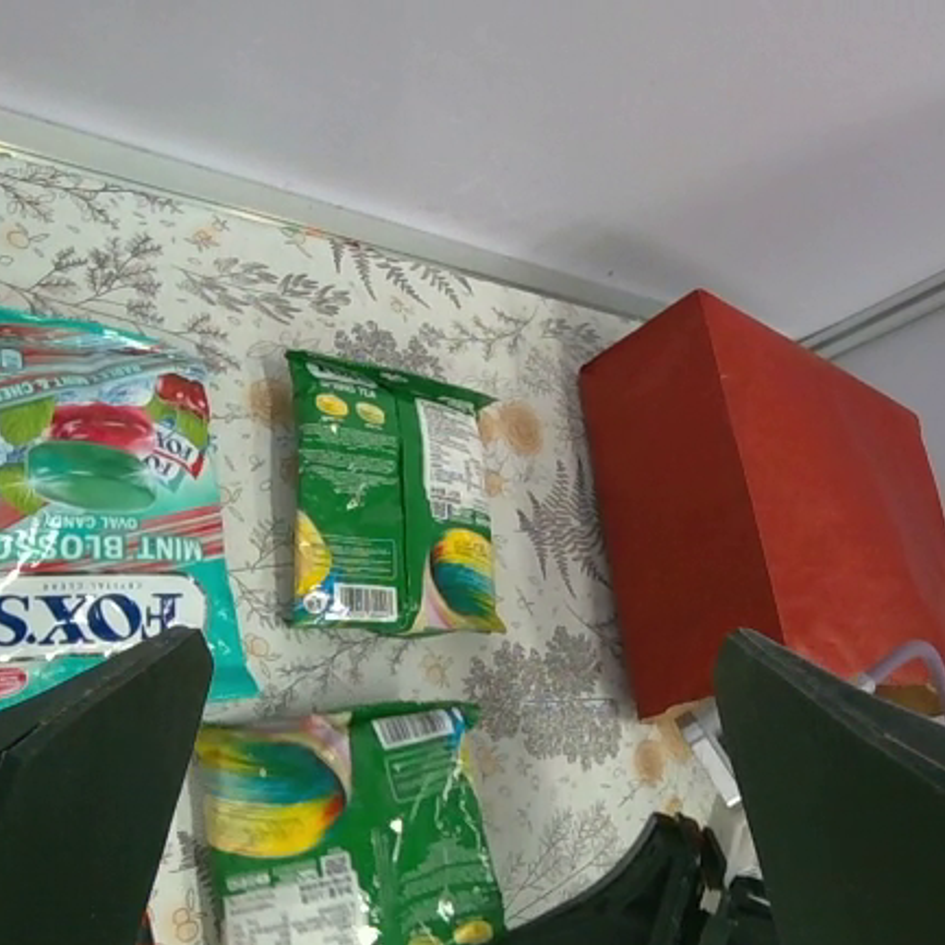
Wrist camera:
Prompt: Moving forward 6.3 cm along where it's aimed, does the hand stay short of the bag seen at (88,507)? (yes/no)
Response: Yes.

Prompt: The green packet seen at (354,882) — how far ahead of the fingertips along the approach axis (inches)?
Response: 1.4

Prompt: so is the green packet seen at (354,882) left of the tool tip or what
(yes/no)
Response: Yes.

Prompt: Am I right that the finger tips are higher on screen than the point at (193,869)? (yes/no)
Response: Yes.

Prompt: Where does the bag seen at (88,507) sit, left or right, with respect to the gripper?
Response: left

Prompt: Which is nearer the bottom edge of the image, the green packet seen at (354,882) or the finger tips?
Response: The green packet seen at (354,882).

